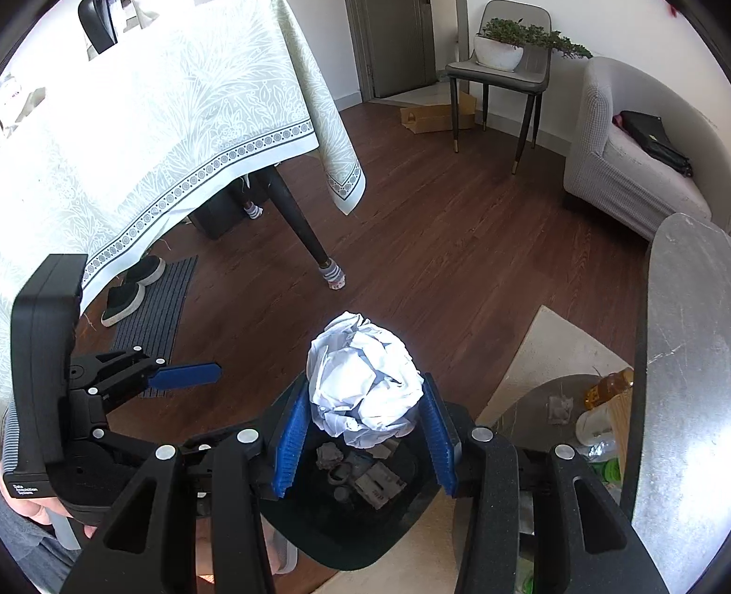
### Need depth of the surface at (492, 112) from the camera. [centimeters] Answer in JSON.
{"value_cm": 127.7}

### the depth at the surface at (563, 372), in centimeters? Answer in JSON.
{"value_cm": 55.6}

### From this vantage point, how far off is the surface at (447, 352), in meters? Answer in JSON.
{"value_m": 0.640}

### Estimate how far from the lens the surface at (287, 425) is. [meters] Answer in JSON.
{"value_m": 0.083}

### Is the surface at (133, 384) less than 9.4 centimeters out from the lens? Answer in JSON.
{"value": false}

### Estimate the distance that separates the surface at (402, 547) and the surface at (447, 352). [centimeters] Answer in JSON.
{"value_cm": 44.6}

